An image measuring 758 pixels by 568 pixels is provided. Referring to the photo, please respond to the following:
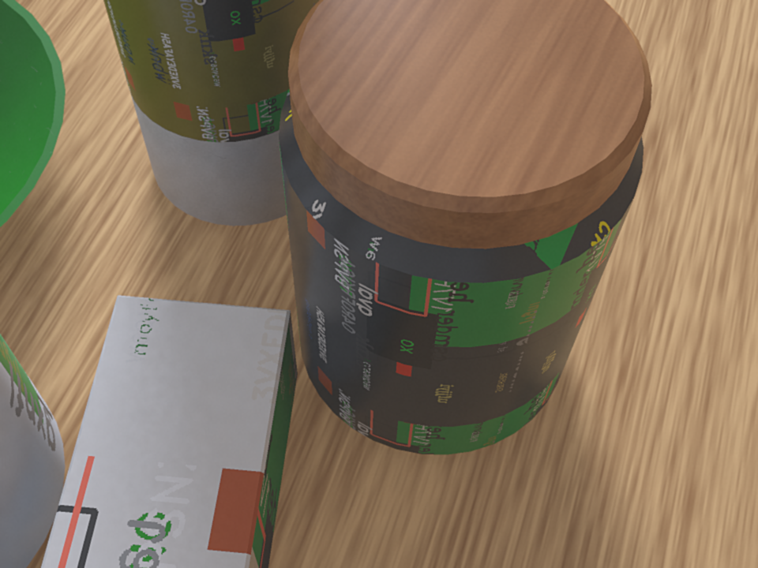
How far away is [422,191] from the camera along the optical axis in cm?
16.3

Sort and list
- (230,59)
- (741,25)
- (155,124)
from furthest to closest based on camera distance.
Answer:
1. (741,25)
2. (155,124)
3. (230,59)

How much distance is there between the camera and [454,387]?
0.215m

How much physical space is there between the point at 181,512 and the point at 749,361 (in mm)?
169

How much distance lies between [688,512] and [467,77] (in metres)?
0.139

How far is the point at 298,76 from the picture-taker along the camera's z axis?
0.177 metres

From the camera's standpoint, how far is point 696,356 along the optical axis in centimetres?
27.4

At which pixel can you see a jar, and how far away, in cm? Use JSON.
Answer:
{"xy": [454, 203], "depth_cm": 16.3}

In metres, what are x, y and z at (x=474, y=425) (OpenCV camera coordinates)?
(0.024, 0.036, 0.235)

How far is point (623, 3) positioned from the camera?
0.355 meters

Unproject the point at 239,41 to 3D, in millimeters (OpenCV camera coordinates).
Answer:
(-35, -60, 232)

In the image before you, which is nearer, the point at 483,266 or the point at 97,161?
the point at 483,266

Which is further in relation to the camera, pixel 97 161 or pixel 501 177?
pixel 97 161

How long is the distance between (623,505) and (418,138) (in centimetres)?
13.1

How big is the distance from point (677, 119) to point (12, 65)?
8.89 inches

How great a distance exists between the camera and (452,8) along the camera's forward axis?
7.41 inches

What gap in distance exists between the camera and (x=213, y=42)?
231 mm

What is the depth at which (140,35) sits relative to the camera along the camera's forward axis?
234mm
